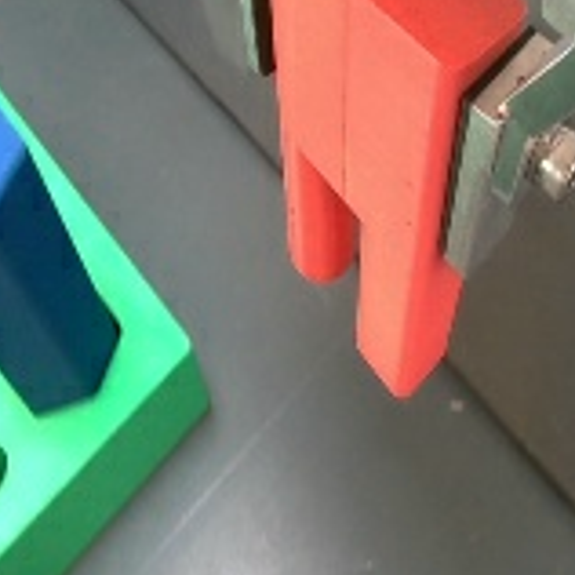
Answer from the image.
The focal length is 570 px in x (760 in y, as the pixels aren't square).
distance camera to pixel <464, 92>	10.2 centimeters.
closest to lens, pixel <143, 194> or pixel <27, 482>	Pixel <27, 482>.
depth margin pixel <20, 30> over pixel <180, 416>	17.2 centimeters.
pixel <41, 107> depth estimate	43.4 centimeters.
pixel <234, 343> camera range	33.7 centimeters.
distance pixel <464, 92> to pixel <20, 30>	46.8 centimeters.
